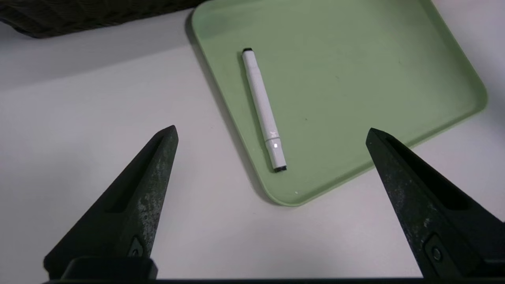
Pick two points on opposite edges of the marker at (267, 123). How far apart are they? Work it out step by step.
Physical span ≈ 15.2 cm
Opposite edges: (246, 48), (281, 171)
Apparent span = √((281 - 246)² + (171 - 48)²) = 128 px
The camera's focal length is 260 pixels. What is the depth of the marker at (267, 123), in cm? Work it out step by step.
Depth = focal length × physical span / apparent span = 260 × 15.2 / 128 = 30.9 cm
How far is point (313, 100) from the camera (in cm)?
32.2
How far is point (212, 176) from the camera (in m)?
0.273
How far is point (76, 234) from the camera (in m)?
0.067
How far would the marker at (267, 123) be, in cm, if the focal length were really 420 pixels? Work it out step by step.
Depth = focal length × physical span / apparent span = 420 × 15.2 / 128 = 49.9 cm
